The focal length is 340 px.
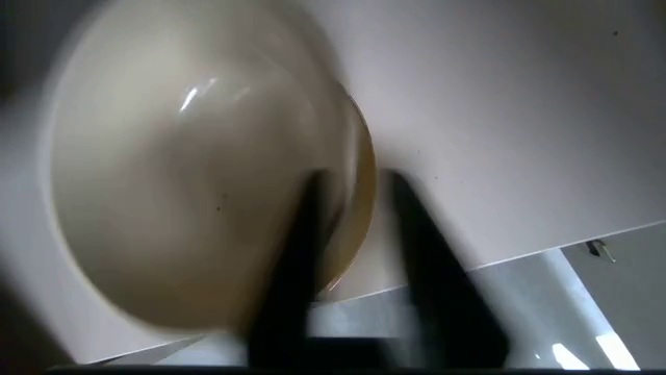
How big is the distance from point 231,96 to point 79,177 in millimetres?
81

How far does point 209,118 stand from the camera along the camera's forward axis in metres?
0.184

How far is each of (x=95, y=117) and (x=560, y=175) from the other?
0.214 m

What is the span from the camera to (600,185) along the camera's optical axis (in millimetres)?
143

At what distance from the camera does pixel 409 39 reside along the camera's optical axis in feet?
0.580

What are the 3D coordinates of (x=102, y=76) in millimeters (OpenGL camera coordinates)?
(-105, 51, -156)

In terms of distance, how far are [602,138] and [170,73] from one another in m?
0.200

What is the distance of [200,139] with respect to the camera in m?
0.186

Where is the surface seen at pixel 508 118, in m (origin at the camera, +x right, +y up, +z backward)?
(0.083, 0.032, -0.159)

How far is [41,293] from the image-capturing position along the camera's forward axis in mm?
255

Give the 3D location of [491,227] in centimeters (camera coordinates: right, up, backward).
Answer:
(7.4, -1.9, -15.6)

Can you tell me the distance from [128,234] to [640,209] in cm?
23.0

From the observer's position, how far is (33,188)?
0.267m

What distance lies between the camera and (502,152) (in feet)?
0.518

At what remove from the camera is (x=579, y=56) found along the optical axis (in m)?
0.150

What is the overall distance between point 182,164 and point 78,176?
0.046 m

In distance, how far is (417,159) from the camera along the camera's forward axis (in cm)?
17.0

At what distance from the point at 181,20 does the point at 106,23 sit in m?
0.030
